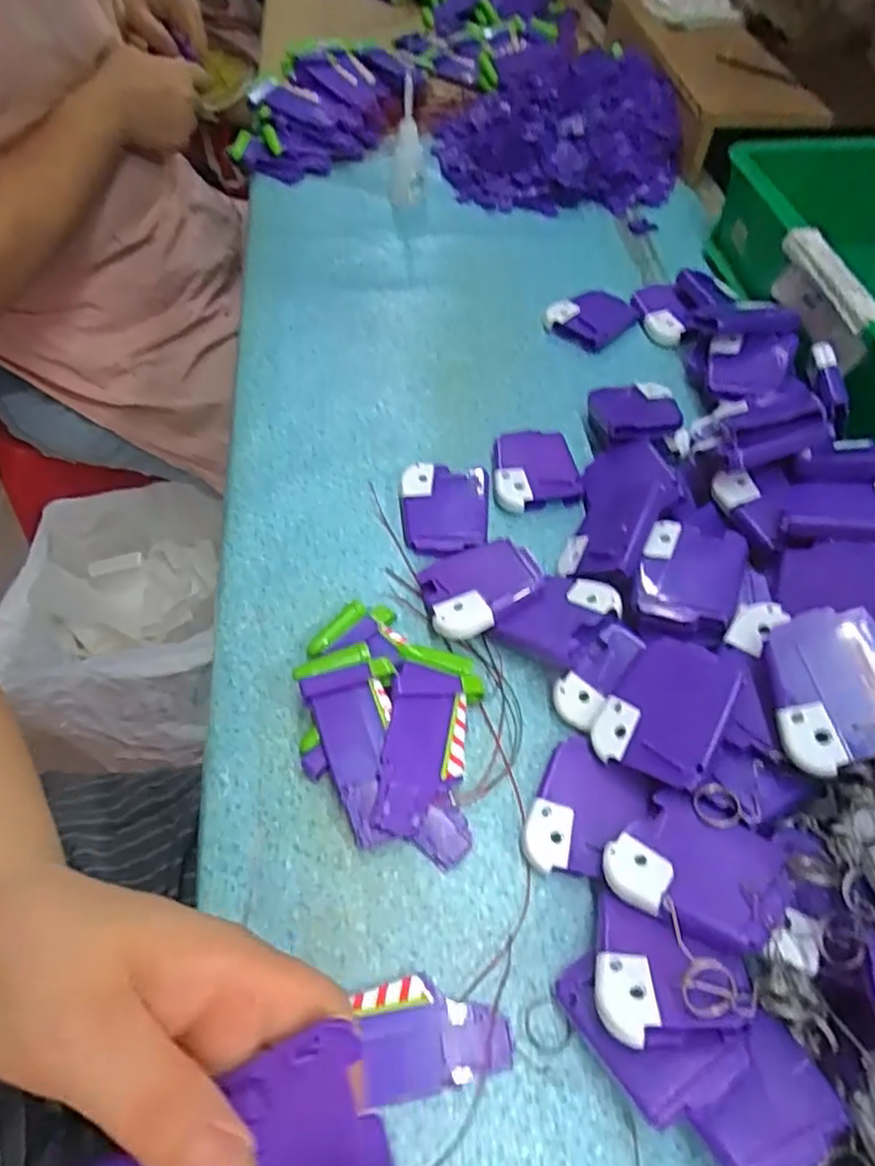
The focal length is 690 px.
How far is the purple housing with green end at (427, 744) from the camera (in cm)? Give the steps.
Edges: (431, 648), (431, 859)
Actual size ≈ 9.7 cm
Size in the image = 859 - 648 = 211 px
Depth = focal length × actual size / size in the image = 690 × 9.7 / 211 = 31.7 cm
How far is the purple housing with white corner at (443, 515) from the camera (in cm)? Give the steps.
Edges: (436, 464), (436, 556)
Actual size ≈ 5.4 cm
Size in the image = 556 - 464 = 92 px
Depth = focal length × actual size / size in the image = 690 × 5.4 / 92 = 40.5 cm
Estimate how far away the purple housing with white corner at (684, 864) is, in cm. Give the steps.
Edges: (618, 835), (784, 917)
Actual size ≈ 7.3 cm
Size in the image = √((784 - 618)² + (917 - 835)²) = 185 px
Depth = focal length × actual size / size in the image = 690 × 7.3 / 185 = 27.2 cm
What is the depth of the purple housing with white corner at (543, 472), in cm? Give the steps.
Edges: (492, 476), (580, 476)
Actual size ≈ 5.5 cm
Size in the image = 580 - 492 = 88 px
Depth = focal length × actual size / size in the image = 690 × 5.5 / 88 = 43.1 cm
